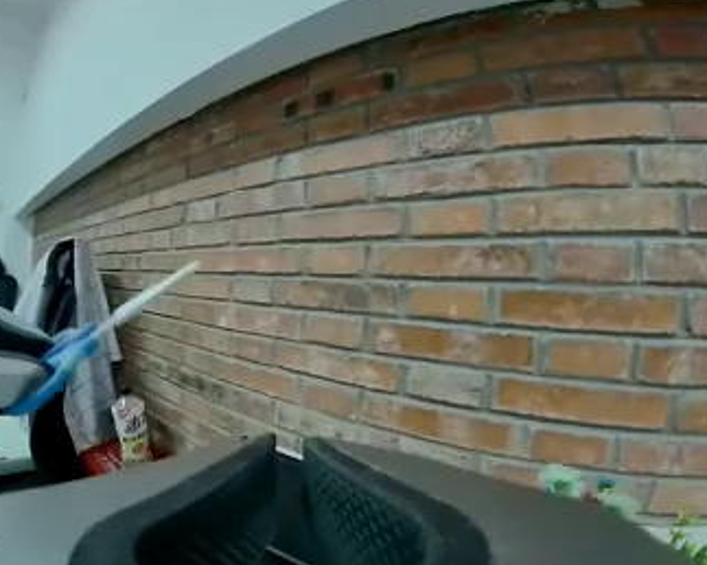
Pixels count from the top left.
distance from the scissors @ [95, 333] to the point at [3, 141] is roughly 306.0 cm
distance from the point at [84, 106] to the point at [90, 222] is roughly 48.9 cm
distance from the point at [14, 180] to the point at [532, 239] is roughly 302.9 cm
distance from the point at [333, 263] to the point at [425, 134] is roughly 25.3 cm
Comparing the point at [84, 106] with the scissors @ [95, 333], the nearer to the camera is the scissors @ [95, 333].
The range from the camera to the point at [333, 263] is 55.8 cm.
